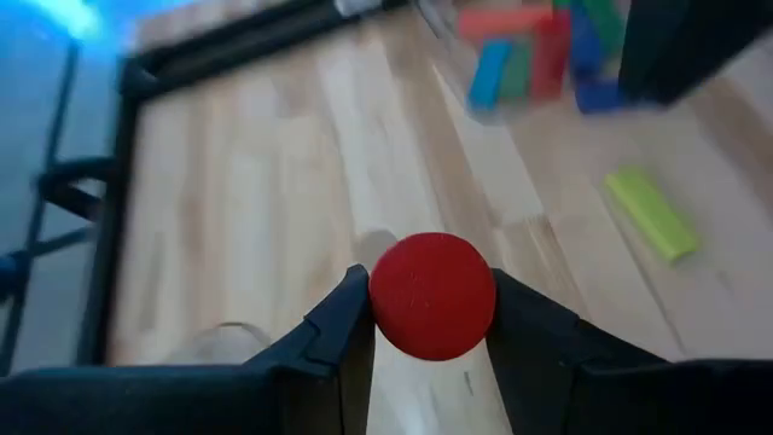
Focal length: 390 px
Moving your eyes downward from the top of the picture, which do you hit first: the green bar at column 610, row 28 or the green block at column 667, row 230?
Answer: the green bar
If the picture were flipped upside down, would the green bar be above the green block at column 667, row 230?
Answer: no
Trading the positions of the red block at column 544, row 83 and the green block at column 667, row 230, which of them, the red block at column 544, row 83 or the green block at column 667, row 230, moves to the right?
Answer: the red block
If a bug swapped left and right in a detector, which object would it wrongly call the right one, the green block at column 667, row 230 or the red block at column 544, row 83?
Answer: the red block
